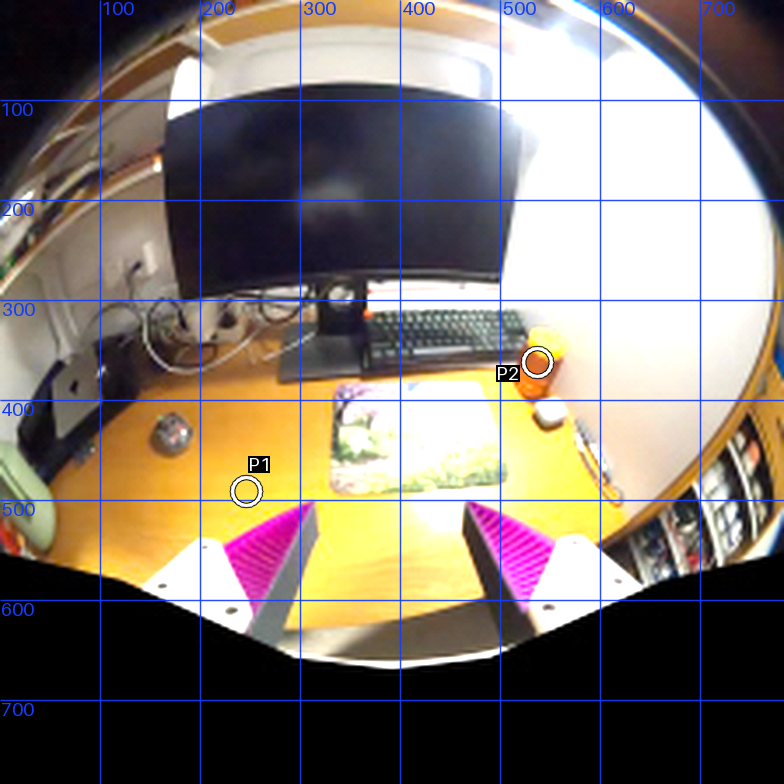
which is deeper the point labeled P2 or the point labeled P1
the point labeled P2
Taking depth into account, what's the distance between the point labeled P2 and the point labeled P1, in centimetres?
52.4 cm
